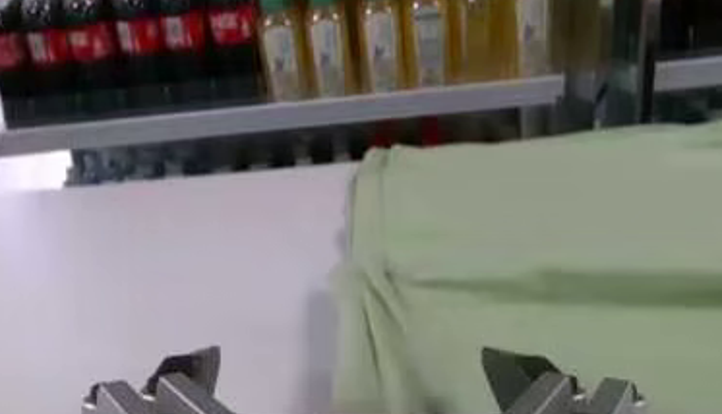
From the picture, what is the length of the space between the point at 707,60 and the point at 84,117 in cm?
91.9

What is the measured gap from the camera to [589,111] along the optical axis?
2.936 feet

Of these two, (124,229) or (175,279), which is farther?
(124,229)

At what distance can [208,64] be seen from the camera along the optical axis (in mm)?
944

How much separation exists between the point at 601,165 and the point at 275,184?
221mm

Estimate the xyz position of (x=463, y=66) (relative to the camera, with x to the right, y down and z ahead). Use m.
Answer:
(0.149, -0.207, 0.954)

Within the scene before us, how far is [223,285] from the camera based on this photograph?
0.344 metres

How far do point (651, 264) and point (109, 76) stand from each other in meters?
0.846

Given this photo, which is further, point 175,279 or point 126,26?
point 126,26

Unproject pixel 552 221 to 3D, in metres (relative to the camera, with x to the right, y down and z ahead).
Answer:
(0.108, 0.008, 0.372)

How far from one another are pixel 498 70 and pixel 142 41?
0.526 metres

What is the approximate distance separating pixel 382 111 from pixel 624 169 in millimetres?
557

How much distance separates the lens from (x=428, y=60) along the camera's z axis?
0.940 metres

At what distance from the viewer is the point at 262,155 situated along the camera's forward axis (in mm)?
1192

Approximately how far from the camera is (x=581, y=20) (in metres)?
0.875

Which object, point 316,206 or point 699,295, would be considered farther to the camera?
point 316,206

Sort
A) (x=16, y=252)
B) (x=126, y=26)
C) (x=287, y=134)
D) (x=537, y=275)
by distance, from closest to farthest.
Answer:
1. (x=537, y=275)
2. (x=16, y=252)
3. (x=126, y=26)
4. (x=287, y=134)

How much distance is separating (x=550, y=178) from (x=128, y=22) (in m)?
0.716

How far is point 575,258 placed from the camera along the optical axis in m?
0.330

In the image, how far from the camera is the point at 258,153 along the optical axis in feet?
3.936

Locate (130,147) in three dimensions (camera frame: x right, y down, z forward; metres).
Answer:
(-0.436, -0.112, 1.178)

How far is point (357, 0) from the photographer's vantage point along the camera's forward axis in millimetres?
946

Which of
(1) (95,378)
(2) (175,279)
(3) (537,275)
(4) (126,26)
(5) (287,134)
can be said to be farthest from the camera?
(5) (287,134)
